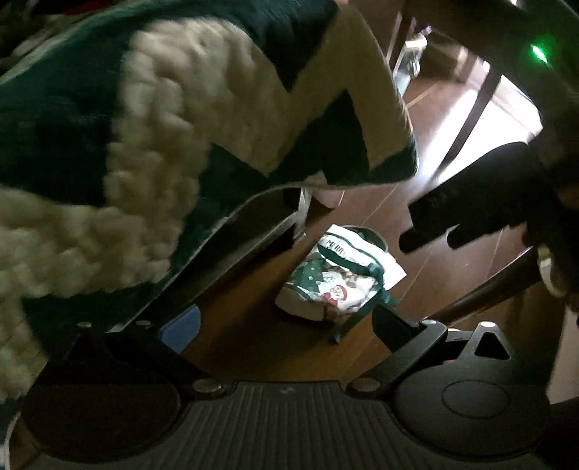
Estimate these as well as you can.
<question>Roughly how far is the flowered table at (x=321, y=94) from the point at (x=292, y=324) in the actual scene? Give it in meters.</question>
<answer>I don't see the flowered table anywhere in the frame.</answer>
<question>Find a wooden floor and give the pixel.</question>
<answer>(x=253, y=347)</answer>
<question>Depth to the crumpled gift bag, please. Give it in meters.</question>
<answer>The crumpled gift bag sits about 0.415 m away.</answer>
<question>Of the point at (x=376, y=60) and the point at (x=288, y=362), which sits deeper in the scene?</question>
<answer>I'd go with the point at (x=288, y=362).</answer>
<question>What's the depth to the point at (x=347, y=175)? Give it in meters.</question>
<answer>About 0.311 m.</answer>
